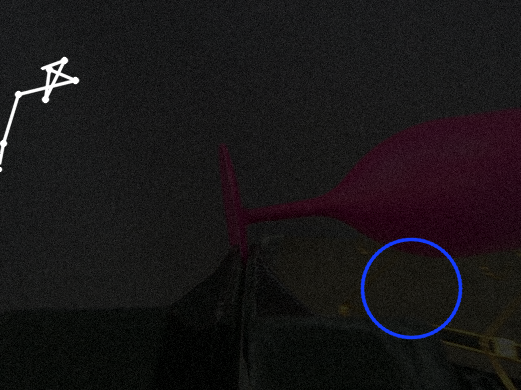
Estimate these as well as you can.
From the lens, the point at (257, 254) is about 126 mm away.
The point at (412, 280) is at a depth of 679 mm.
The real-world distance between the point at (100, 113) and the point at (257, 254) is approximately 310 mm.
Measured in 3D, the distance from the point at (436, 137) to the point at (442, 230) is 38 mm.
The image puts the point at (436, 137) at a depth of 131 mm.
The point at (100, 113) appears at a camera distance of 351 mm.
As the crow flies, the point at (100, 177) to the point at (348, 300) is 547 mm.
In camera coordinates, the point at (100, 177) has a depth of 352 mm.
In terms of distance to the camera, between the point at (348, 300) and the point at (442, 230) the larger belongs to the point at (348, 300).
